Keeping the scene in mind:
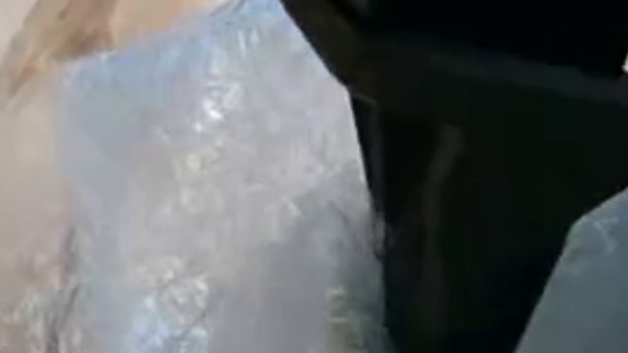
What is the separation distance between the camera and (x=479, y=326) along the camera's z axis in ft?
0.340

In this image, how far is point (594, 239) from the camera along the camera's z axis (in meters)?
0.141

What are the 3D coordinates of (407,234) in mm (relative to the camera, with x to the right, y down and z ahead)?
(13, 8, 104)

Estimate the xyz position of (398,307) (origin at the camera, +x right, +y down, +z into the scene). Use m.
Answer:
(0.013, 0.020, 0.113)

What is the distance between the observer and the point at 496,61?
76mm

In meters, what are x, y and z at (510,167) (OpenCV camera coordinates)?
(0.022, -0.001, 0.085)

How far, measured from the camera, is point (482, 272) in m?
0.098

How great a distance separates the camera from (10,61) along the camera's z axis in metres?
0.325

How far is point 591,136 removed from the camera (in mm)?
82

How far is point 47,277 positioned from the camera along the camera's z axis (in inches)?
9.47

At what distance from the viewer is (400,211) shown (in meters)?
0.105

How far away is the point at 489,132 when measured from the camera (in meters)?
0.081
